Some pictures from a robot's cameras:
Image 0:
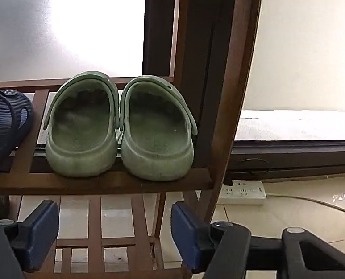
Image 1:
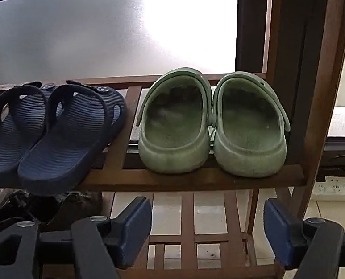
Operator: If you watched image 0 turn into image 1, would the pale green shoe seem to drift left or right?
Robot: Right
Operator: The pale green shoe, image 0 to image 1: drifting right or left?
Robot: Right
